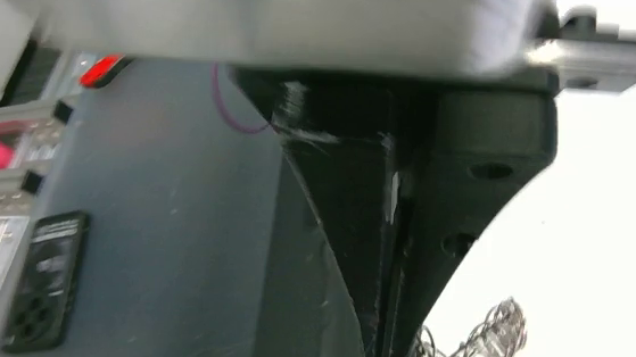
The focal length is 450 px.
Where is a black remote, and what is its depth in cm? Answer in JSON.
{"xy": [41, 306], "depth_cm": 49.5}
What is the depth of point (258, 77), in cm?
7.8
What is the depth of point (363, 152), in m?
0.08
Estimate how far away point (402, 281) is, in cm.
11.8
